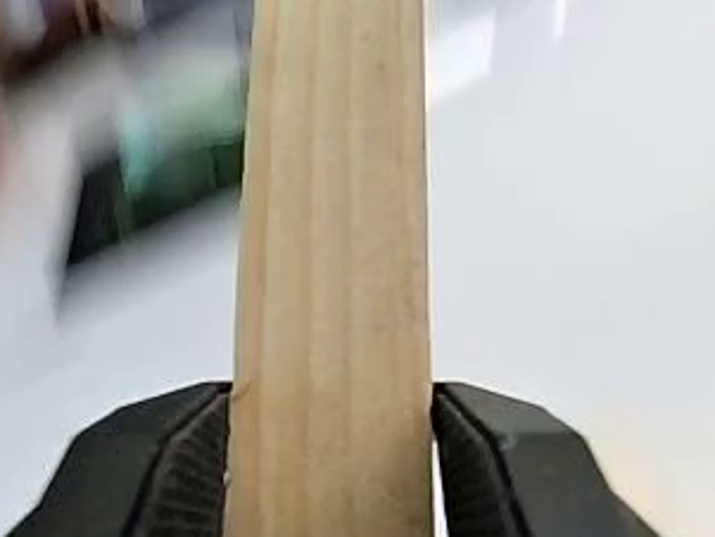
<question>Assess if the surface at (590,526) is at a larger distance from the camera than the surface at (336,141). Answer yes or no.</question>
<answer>No</answer>
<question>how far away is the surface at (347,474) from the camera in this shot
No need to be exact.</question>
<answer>Approximately 94 millimetres</answer>
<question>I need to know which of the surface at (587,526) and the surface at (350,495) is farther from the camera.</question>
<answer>The surface at (350,495)</answer>
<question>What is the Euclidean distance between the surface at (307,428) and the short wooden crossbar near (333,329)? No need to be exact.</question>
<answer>Approximately 15 millimetres</answer>
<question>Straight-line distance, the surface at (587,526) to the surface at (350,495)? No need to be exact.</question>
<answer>Approximately 38 millimetres</answer>
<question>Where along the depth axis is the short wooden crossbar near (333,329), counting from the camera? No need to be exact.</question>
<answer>Approximately 102 millimetres</answer>
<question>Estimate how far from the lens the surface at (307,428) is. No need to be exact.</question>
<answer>Approximately 97 millimetres</answer>
